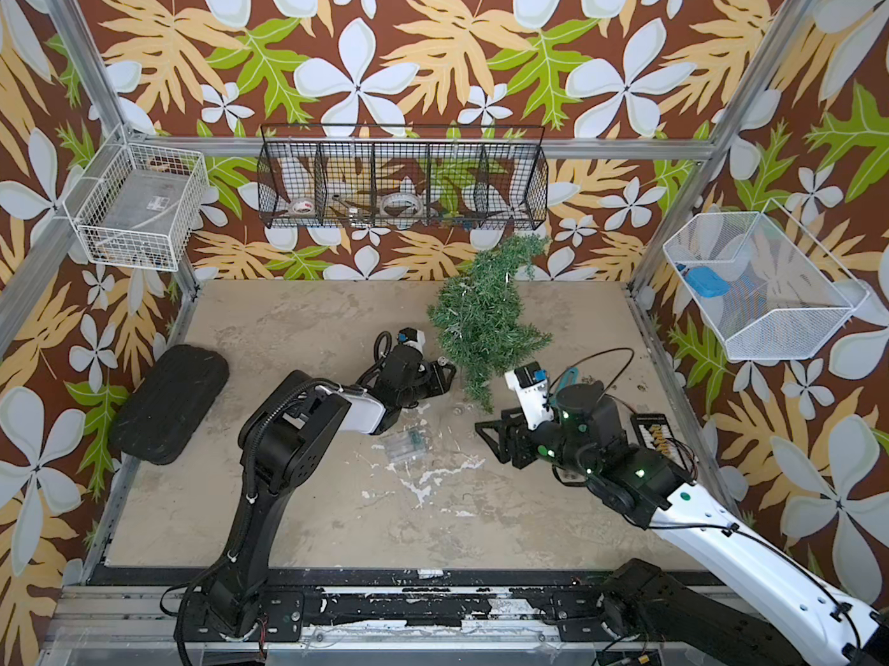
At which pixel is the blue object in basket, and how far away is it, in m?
(708, 284), 0.867 m
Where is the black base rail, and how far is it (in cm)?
(215, 607), 65.6 cm
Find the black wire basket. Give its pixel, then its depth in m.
(320, 174), 0.981 m
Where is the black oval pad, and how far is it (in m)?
(160, 415), 0.918 m
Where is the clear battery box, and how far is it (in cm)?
(413, 444), 94.3 cm
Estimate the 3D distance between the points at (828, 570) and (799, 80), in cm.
78.6
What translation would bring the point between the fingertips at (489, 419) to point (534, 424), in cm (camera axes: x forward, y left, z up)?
-9.2, -4.7, 1.0
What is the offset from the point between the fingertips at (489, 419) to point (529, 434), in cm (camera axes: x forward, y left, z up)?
-9.7, -3.9, -0.4
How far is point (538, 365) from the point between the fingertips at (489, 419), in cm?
14.2
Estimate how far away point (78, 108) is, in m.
0.826
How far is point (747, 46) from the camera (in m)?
0.829
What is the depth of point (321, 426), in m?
0.577
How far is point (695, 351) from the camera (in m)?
1.041
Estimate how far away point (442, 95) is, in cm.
88.5
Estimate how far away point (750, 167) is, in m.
0.885
